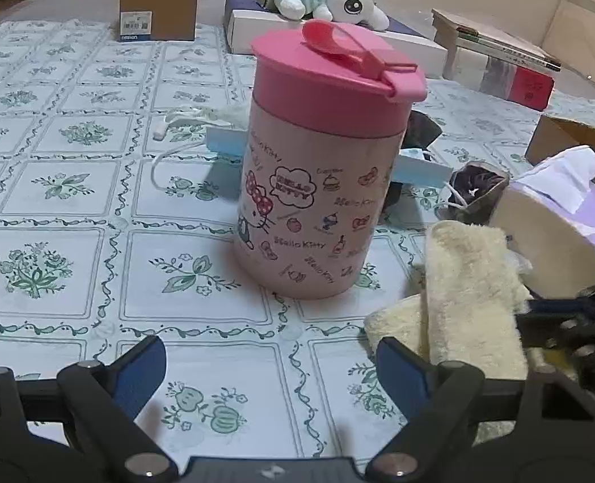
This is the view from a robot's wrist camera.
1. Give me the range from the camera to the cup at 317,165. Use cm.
About 20.0cm.
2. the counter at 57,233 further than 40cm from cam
Nope.
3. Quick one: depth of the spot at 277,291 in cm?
About 25.2cm.
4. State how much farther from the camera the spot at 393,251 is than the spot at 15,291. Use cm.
About 9.8cm.
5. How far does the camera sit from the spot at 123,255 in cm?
About 24.4cm.
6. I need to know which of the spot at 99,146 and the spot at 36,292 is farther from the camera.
The spot at 99,146.
